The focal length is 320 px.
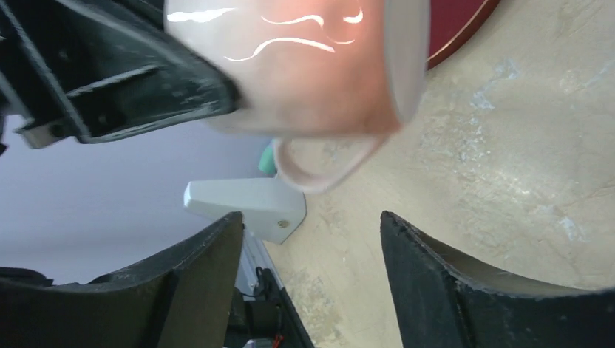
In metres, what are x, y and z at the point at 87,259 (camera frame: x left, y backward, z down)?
(0.468, -0.682, 0.183)

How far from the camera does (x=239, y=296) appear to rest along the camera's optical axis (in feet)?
1.730

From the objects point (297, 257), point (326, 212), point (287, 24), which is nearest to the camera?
point (287, 24)

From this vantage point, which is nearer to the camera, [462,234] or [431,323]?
[431,323]

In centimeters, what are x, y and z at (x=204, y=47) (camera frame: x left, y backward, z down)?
(3.7, -11.7, -4.6)

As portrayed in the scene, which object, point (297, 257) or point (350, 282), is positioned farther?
point (297, 257)

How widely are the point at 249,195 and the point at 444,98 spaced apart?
0.340m

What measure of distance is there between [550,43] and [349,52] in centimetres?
31.2

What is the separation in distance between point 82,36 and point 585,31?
15.03 inches

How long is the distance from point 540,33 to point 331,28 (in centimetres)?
32.4

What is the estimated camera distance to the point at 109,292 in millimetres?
50

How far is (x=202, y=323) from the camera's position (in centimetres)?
8.9

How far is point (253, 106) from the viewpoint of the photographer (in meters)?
0.121

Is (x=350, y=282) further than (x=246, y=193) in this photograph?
No

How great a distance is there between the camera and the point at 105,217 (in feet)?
2.153

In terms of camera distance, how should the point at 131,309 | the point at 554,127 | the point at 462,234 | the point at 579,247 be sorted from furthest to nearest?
the point at 462,234, the point at 554,127, the point at 579,247, the point at 131,309

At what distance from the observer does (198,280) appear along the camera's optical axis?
0.279 ft

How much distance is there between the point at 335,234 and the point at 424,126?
0.699 ft

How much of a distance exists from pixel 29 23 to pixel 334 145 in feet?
1.495

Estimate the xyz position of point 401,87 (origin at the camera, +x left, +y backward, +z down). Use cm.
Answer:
(-3.5, -11.9, -3.2)

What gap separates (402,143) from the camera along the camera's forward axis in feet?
1.417

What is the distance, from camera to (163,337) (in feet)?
0.213

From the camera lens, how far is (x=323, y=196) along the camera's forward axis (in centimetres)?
55.2
